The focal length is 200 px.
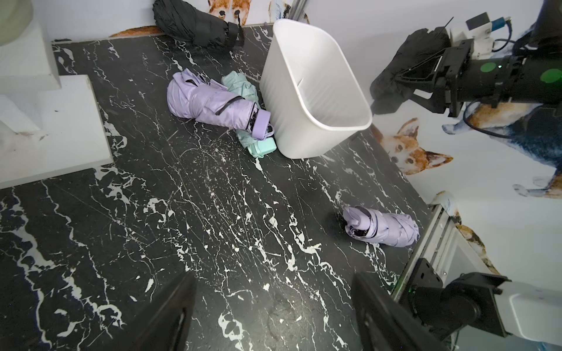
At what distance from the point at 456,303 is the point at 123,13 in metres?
0.77

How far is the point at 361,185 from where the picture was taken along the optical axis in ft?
1.59

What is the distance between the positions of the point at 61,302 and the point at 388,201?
0.60 meters

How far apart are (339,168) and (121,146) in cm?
43.2

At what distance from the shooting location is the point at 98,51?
353 mm

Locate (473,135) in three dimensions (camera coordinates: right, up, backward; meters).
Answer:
(0.474, 0.079, -0.466)

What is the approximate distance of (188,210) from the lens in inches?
12.29

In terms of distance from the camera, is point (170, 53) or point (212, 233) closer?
point (212, 233)

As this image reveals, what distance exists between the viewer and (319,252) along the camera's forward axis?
1.222 ft

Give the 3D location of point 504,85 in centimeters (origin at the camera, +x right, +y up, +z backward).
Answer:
(30.7, 10.7, -26.2)

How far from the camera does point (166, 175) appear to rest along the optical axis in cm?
32.0

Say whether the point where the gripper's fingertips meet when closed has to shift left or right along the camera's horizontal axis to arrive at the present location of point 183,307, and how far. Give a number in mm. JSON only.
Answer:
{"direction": "left", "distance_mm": 39}

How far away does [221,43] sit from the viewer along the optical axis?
44.7 cm

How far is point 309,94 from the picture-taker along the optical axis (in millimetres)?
496

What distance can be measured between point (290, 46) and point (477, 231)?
2.210ft

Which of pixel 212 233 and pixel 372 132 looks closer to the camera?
pixel 212 233

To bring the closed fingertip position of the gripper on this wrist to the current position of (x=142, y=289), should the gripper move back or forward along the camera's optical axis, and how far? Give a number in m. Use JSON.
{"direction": "forward", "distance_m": 0.160}

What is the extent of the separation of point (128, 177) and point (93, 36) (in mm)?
287

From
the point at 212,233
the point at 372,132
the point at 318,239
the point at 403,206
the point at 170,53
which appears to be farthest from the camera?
the point at 372,132

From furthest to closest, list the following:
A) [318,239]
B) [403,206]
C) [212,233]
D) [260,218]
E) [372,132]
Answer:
[372,132]
[403,206]
[318,239]
[260,218]
[212,233]

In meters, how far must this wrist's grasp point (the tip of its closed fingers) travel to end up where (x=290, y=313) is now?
0.27

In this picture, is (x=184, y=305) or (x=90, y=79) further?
(x=90, y=79)

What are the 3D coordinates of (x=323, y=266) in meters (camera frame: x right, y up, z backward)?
(0.091, -0.165, -0.365)

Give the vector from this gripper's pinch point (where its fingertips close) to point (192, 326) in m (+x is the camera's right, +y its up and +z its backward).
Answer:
(-0.109, -0.142, -0.165)

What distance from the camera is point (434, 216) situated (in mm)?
549

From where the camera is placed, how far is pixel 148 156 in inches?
12.58

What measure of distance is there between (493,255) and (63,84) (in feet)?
3.29
